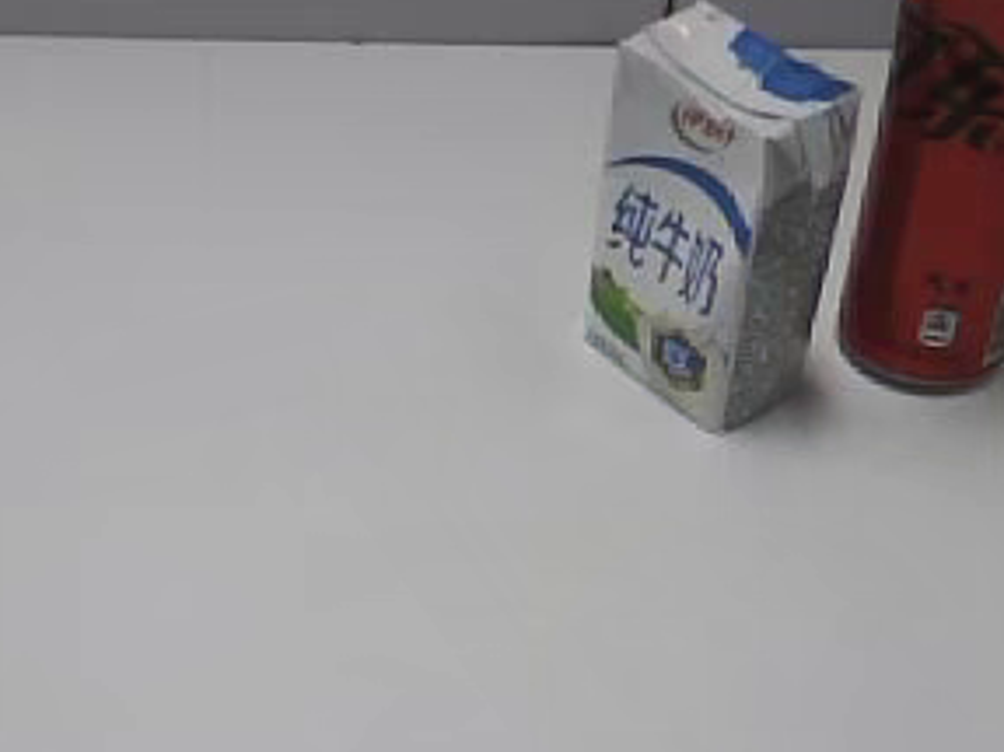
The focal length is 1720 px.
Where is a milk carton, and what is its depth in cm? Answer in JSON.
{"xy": [725, 134], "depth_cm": 44.8}
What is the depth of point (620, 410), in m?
0.52
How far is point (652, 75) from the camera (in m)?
0.46
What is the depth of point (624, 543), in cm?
48.0
